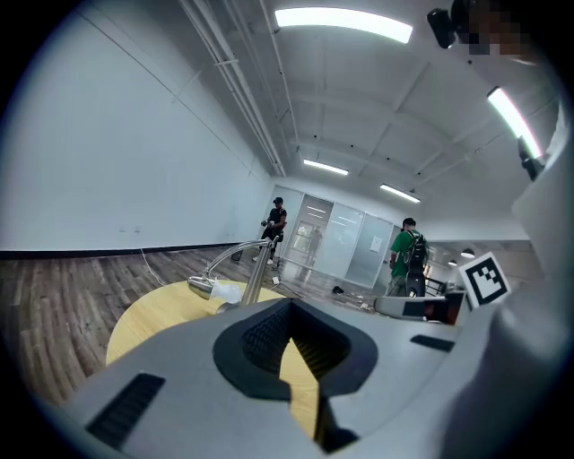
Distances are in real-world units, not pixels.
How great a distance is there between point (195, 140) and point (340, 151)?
3.508 metres

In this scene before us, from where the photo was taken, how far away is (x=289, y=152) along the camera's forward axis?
13.911ft

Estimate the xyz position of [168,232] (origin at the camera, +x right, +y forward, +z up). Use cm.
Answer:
(-192.9, 175.1, -2.7)

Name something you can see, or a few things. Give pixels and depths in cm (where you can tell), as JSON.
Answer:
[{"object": "lamp", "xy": [255, 281], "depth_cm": 29.4}, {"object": "backpack", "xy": [407, 257]}]

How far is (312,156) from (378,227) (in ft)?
10.808

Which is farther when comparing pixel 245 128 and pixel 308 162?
pixel 308 162

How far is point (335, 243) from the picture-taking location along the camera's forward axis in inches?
171.82

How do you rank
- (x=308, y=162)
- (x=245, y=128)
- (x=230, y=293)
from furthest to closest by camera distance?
(x=308, y=162), (x=245, y=128), (x=230, y=293)

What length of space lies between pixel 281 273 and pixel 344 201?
3208mm

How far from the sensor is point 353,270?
4178 millimetres

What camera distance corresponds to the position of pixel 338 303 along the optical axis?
2.292m

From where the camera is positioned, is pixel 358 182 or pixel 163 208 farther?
pixel 358 182

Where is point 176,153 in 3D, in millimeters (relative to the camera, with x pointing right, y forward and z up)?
(-1617, 1459, 1114)

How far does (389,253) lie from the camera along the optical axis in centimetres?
400.5

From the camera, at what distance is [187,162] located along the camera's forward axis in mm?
1710

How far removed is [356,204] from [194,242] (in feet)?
15.594

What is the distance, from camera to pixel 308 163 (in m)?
3.471

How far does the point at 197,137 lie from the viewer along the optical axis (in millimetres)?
1673
